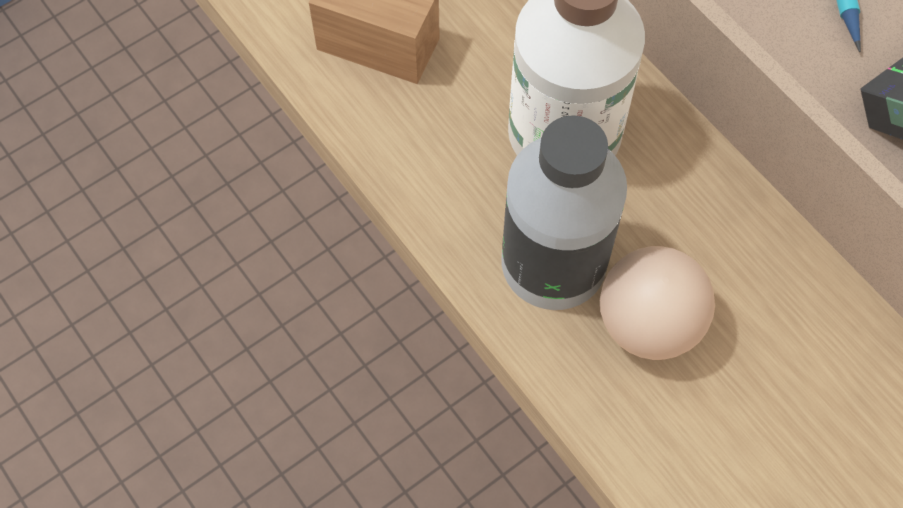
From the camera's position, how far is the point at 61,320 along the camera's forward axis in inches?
63.03

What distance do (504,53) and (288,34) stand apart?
12.6cm

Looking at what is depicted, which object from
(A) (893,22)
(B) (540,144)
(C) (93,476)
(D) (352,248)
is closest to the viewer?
(B) (540,144)

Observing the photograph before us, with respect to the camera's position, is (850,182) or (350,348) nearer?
(850,182)

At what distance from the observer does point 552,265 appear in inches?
24.36

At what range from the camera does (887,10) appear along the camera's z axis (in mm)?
744

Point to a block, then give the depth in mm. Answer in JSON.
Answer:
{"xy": [379, 33], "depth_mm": 695}

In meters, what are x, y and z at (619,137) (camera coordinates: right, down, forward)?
(0.090, -0.062, 0.688)

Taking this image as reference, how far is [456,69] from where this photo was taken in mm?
731

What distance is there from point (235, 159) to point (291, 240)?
144 mm

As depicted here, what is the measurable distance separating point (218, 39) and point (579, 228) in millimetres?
1280

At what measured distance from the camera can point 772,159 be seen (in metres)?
0.684

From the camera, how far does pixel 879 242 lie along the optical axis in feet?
2.112

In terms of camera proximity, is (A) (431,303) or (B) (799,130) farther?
(A) (431,303)

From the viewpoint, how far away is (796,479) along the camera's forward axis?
631 millimetres

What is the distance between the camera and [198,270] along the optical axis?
1.629 metres

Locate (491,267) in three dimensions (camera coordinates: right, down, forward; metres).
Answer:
(0.021, 0.007, 0.679)

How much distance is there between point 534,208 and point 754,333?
0.506 feet
